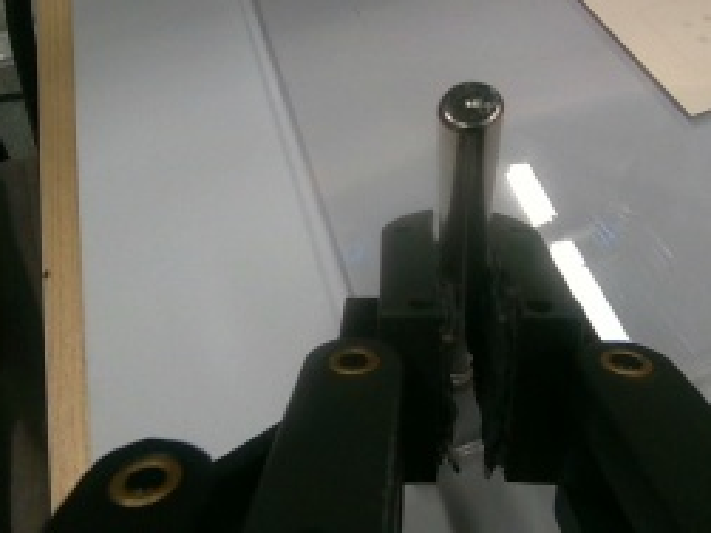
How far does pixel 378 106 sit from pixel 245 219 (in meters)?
0.046

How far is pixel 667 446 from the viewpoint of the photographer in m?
0.058

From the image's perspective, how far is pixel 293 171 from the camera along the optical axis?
0.148 meters

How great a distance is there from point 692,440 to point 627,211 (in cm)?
8.2

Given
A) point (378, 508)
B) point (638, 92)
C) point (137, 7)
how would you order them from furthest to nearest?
1. point (137, 7)
2. point (638, 92)
3. point (378, 508)

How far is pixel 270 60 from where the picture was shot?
0.168 meters

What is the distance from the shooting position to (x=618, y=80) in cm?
15.0

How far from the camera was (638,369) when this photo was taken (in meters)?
0.069

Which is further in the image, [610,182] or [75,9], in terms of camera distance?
[75,9]

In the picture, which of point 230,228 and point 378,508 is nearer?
point 378,508

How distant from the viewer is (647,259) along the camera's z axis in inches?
4.87

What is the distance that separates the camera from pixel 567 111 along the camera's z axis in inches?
5.83

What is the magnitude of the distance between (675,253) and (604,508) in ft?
0.240

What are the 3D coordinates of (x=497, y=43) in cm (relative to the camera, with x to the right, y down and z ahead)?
(3.9, -6.1, 16.4)

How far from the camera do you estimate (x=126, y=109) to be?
163 mm

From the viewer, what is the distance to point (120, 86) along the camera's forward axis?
0.549 feet

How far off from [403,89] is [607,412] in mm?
114

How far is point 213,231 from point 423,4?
9.3cm

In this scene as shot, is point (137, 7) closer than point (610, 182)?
No

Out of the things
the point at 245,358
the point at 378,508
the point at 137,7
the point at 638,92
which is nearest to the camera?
the point at 378,508

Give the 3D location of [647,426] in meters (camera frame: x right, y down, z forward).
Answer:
(0.029, 0.016, 0.061)

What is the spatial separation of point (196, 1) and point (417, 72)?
0.074m

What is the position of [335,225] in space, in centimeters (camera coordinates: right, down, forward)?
(-0.4, -0.9, 13.9)
